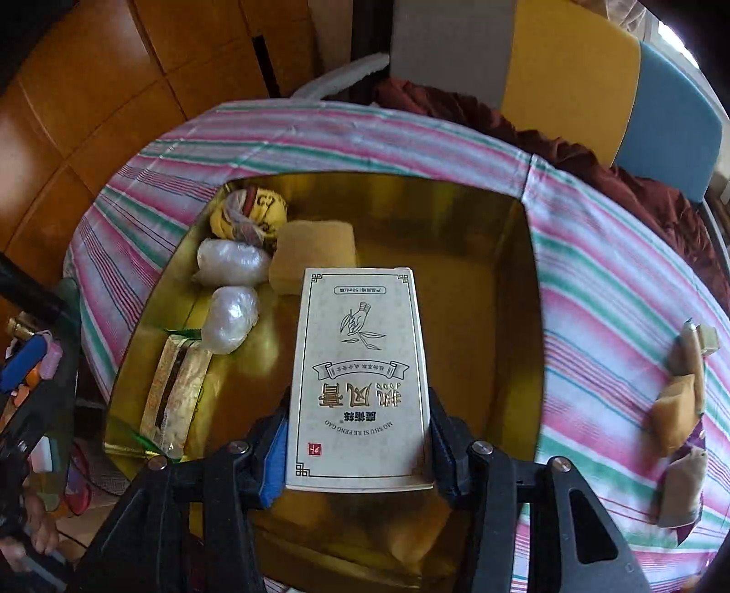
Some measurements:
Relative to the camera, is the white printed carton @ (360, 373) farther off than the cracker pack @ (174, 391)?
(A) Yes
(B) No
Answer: B
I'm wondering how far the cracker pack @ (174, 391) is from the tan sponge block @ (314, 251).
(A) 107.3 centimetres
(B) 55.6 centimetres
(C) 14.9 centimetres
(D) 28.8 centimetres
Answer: C
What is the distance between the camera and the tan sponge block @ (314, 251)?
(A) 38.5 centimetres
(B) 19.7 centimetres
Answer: B
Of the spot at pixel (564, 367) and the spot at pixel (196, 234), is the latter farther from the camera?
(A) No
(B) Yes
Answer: B
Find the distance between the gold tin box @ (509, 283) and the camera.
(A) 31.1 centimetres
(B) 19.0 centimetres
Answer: B
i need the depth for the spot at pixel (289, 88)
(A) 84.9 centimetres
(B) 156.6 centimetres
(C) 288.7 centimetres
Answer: A
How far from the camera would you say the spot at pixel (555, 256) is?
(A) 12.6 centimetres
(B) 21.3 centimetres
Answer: B
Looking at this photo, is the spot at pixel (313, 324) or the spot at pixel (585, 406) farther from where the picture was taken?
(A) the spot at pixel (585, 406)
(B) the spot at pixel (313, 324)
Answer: A
